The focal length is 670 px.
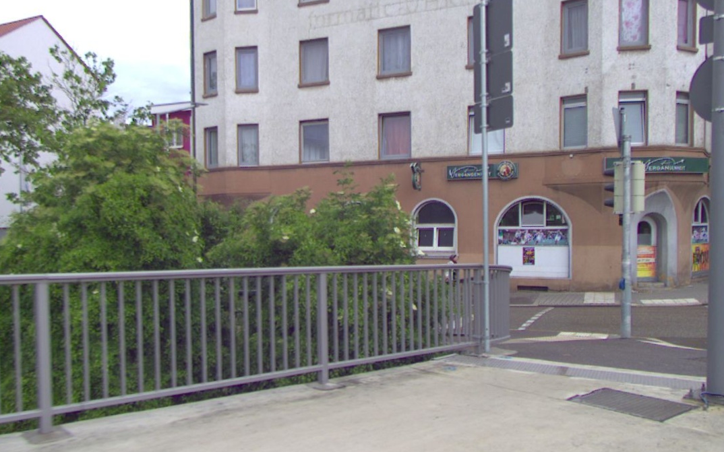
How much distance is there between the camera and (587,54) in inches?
954

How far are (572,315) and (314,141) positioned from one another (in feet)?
47.0

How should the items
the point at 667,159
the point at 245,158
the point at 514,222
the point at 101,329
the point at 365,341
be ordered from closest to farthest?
the point at 365,341
the point at 101,329
the point at 667,159
the point at 514,222
the point at 245,158

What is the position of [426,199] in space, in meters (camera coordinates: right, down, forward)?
(2.77, -1.10, 29.98)

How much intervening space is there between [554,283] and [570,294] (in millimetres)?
1844

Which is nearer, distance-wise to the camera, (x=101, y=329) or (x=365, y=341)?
(x=365, y=341)

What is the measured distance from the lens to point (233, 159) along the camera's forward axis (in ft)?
90.7

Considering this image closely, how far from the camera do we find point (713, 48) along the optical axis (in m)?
6.03

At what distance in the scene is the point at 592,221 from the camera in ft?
76.5

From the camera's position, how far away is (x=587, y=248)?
23348 mm

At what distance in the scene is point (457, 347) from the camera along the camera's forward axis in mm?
10630

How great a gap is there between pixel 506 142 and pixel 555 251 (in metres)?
4.02

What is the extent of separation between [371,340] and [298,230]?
6.76 feet

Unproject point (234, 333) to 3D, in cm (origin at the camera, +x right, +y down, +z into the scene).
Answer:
(-253, 205, 1301)

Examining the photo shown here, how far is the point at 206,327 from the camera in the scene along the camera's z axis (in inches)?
473

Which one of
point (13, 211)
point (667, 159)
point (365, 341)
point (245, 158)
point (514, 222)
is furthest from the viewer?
point (245, 158)

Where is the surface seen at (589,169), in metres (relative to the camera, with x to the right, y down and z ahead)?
(7.85, -1.89, 24.32)

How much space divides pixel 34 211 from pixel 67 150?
1.20 meters

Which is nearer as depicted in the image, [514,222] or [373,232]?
[373,232]

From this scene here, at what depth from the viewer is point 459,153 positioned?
24.8 m

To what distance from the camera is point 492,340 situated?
9.27 meters

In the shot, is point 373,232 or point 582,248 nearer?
point 373,232

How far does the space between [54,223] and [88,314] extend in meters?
1.61
